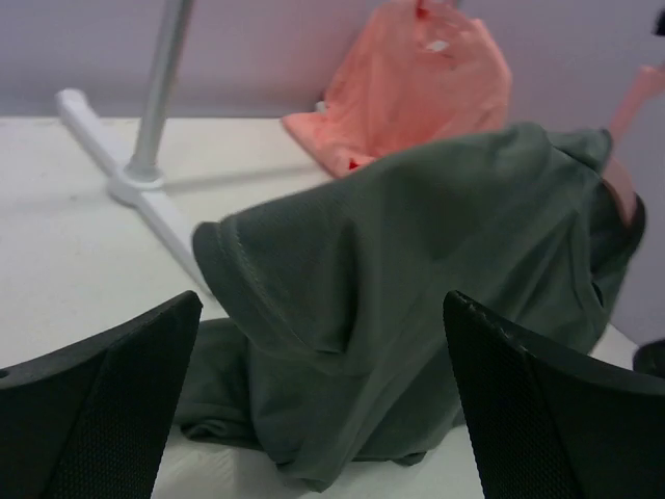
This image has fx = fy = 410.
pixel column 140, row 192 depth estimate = 45.4 cm
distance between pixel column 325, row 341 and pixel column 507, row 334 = 10.2 cm
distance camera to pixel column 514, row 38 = 73.2 cm
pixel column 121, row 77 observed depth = 57.8 cm
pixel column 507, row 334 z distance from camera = 9.6 cm
